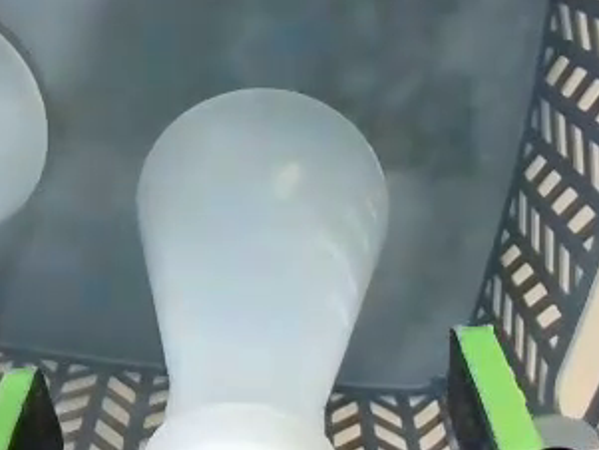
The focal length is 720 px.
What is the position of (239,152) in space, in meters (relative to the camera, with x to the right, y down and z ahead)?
(-0.017, -0.021, 0.209)

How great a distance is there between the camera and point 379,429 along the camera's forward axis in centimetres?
27.6

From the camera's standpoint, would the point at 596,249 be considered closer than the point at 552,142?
Yes

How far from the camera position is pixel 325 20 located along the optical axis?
0.225 metres

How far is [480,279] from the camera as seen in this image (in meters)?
0.272

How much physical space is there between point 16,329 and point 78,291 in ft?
0.115

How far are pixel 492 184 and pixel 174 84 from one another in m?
0.117

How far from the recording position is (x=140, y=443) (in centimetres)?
25.3

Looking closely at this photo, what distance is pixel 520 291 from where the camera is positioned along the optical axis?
243 millimetres

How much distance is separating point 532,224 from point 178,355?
0.136 metres

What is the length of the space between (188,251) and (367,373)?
0.428 ft

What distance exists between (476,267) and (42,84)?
0.171 m

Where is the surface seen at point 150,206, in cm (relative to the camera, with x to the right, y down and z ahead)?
(-4.6, -0.6, 22.2)

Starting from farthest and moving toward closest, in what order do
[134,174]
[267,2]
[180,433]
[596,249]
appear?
[134,174] → [267,2] → [596,249] → [180,433]

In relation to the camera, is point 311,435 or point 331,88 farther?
point 331,88

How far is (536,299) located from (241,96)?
0.118 m

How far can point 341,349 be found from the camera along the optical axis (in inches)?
6.72

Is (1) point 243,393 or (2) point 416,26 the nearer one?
(1) point 243,393

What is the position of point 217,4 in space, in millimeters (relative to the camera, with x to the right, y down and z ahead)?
(-25, -69, 221)

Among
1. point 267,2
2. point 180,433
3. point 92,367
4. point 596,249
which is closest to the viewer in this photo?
point 180,433

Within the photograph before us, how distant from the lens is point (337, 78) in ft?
0.766

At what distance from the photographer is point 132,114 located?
235 millimetres

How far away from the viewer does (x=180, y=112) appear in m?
0.236
